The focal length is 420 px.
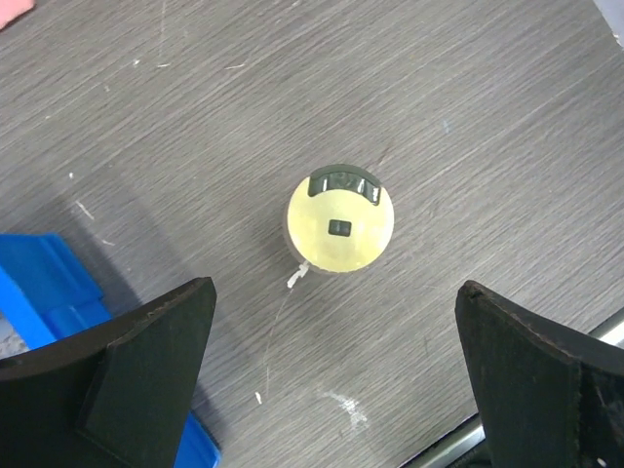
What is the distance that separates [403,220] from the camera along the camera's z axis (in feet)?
0.95

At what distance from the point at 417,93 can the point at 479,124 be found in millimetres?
48

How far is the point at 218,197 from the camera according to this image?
0.29 metres

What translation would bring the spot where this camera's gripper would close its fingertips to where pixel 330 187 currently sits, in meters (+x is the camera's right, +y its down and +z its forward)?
(0.001, -0.040, 0.033)

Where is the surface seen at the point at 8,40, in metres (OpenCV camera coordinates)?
(-0.200, -0.128, 0.292)

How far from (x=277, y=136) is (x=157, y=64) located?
0.09m

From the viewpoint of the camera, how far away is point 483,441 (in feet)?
0.93

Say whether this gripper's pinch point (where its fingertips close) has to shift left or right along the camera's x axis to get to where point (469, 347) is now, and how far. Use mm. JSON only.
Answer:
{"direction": "right", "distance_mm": 44}

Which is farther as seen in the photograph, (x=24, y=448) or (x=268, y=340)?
(x=268, y=340)

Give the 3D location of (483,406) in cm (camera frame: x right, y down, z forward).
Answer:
(5.0, 5.0, 11.9)

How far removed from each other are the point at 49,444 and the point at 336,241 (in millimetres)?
127

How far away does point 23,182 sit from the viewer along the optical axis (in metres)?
0.29

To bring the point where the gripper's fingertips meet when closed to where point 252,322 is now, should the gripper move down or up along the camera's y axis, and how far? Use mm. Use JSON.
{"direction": "down", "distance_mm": 40}

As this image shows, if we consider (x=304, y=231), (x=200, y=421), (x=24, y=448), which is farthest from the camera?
(x=200, y=421)

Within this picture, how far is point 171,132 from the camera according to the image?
0.29 meters

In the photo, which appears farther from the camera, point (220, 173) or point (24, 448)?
point (220, 173)

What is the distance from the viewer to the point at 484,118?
0.29 m

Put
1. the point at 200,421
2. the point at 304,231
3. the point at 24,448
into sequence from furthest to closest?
the point at 200,421 → the point at 304,231 → the point at 24,448

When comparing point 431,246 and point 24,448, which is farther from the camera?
point 431,246

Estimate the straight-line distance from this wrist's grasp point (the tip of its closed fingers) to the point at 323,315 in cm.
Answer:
14.3

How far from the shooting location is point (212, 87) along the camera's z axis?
0.954ft

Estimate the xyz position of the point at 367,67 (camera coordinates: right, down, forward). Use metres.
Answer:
(0.038, -0.115, 0.290)

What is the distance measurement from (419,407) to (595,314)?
0.14 meters

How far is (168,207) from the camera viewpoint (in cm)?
29.0

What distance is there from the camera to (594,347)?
0.08 metres

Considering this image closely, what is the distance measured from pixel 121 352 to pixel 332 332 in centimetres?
20.9

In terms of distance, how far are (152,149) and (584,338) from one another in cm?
27.4
